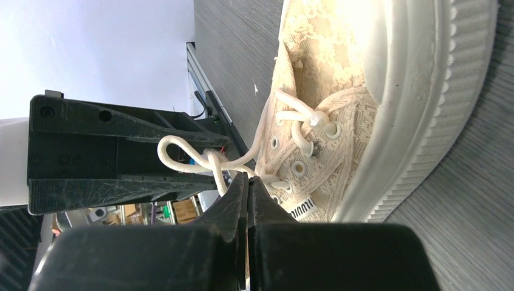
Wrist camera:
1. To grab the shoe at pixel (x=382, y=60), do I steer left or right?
From what I can see, right.
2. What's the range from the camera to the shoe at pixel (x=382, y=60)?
That's 9.3 cm.
